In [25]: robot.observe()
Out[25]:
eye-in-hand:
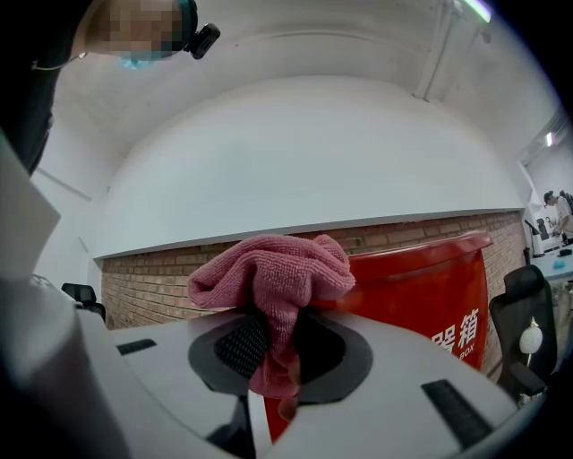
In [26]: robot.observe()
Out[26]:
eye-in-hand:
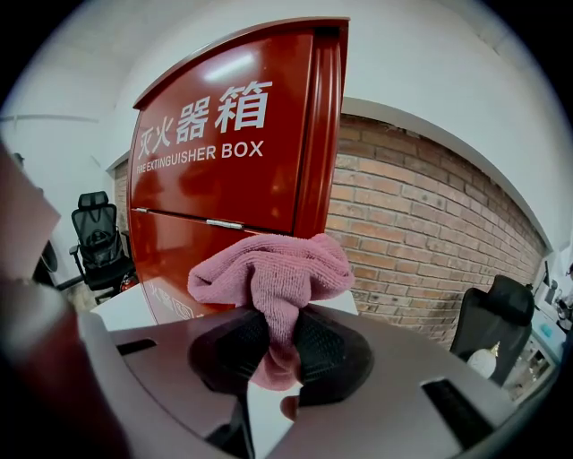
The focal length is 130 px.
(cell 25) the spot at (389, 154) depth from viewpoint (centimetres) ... 50.1
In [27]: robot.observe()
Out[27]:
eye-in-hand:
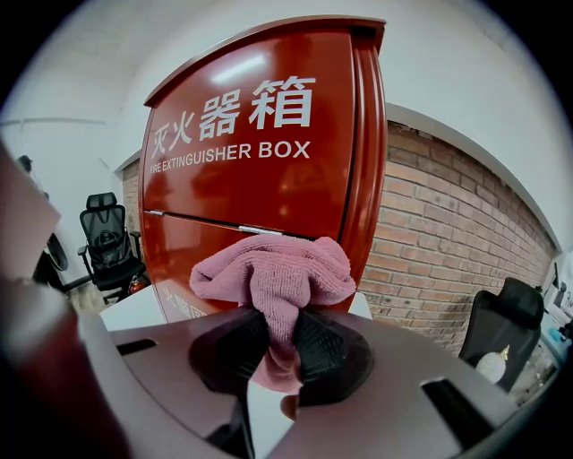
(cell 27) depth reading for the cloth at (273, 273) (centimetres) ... 7.7
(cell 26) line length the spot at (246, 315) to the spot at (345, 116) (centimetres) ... 64.0
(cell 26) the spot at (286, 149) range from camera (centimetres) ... 8.1
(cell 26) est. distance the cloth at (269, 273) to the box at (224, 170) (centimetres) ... 8.5
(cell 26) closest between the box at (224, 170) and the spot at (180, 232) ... box at (224, 170)
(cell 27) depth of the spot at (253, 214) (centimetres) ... 9.9
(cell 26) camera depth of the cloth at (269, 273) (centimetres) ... 7.5
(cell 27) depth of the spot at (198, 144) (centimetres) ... 9.9
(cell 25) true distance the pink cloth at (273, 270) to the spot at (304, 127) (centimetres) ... 79.7
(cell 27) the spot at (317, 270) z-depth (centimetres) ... 7.8
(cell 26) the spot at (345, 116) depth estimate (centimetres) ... 38.7
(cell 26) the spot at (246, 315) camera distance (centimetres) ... 7.3
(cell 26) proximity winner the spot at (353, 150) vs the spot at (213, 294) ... spot at (213, 294)
